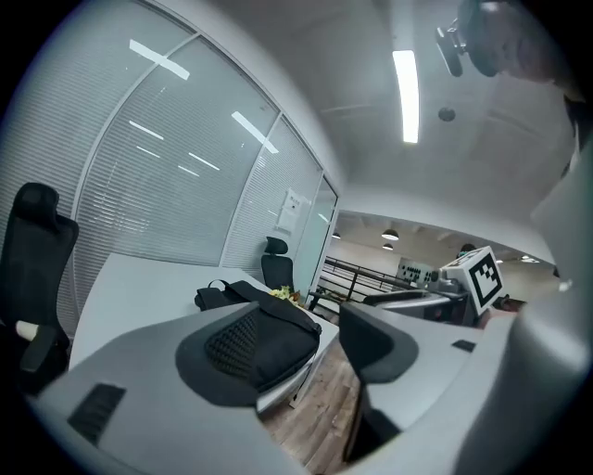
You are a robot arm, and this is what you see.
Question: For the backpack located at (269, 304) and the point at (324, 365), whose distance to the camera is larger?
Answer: point at (324, 365)

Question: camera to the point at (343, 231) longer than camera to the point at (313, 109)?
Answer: Yes.

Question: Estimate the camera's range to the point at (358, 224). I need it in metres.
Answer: 4.56

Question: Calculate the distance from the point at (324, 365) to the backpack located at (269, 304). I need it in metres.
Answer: 1.48

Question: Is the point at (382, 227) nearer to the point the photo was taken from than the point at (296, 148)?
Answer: No.

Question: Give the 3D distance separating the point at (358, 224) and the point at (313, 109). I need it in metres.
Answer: 3.79

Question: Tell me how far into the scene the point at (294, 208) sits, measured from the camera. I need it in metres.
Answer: 1.73

